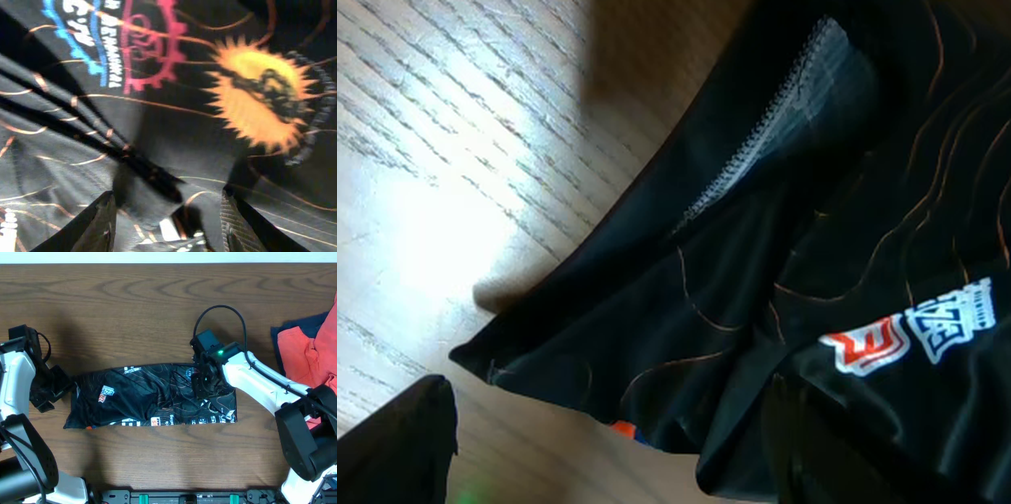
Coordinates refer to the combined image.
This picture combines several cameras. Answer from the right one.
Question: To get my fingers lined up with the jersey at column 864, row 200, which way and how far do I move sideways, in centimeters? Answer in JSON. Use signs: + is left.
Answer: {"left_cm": -6.9}

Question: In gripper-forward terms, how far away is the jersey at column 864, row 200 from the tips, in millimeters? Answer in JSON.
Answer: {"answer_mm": 56}

